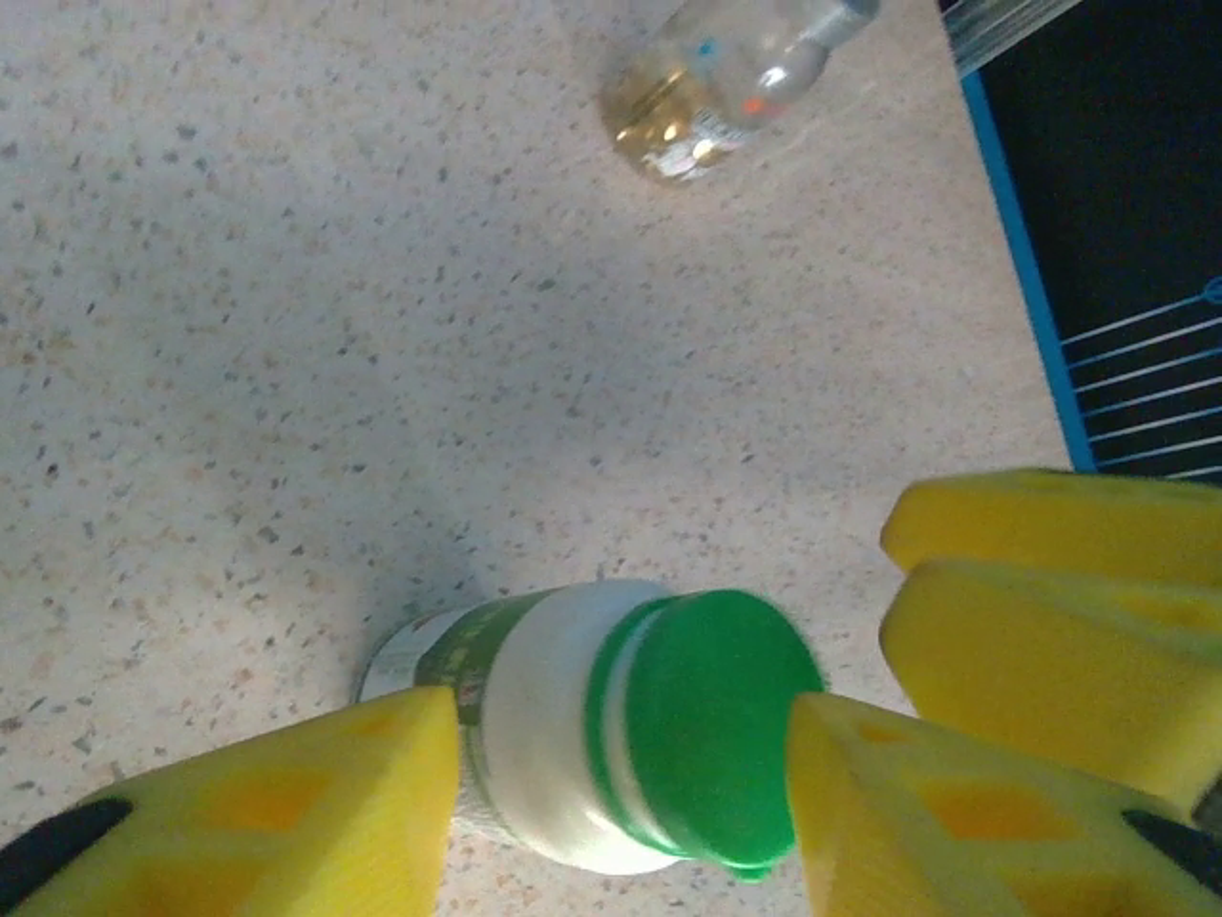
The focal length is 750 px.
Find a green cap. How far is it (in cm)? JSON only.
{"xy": [718, 673], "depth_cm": 10.8}
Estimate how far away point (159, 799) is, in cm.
6.4
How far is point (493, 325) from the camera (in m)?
0.232
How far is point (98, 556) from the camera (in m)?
0.156
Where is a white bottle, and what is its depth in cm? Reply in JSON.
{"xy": [625, 705], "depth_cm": 10.6}
